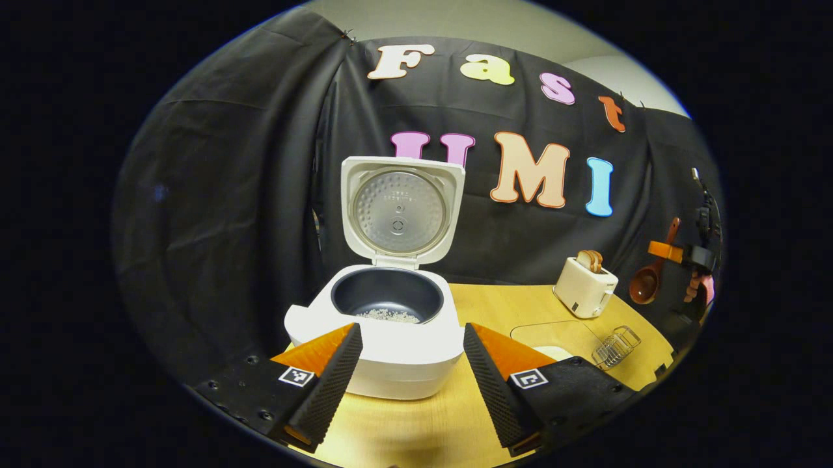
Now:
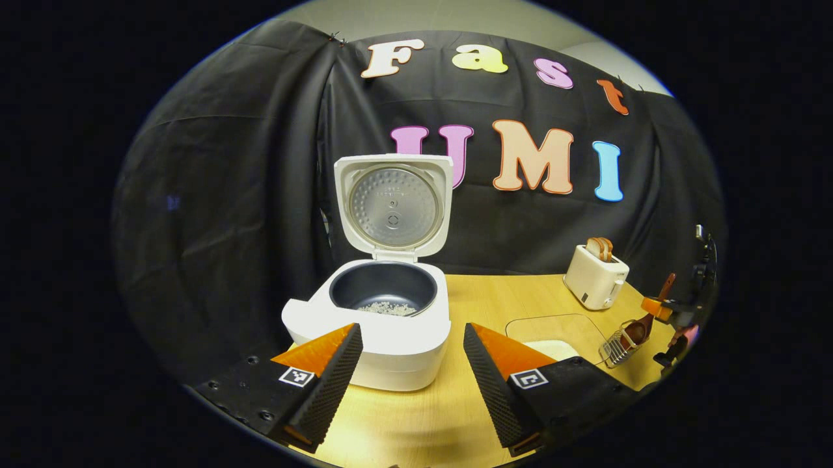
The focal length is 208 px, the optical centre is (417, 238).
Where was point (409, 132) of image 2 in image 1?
[410, 138]
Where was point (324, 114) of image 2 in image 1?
[326, 111]
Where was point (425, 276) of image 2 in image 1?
[429, 284]
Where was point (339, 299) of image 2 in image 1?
[340, 304]
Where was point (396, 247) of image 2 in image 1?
[397, 253]
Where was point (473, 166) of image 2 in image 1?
[471, 176]
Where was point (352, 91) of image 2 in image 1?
[356, 91]
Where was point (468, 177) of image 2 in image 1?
[466, 187]
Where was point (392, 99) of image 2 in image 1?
[396, 102]
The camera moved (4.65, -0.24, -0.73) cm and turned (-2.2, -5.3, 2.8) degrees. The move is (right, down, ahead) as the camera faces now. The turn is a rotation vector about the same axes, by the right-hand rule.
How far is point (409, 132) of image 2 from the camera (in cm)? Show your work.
Match in image 1: (410, 138)
Lens distortion: too large to triangulate
Depth by eye ≈ 66.7 cm
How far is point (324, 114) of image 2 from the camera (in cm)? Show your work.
Match in image 1: (326, 111)
Lens distortion: too large to triangulate
Depth by eye ≈ 62.5 cm
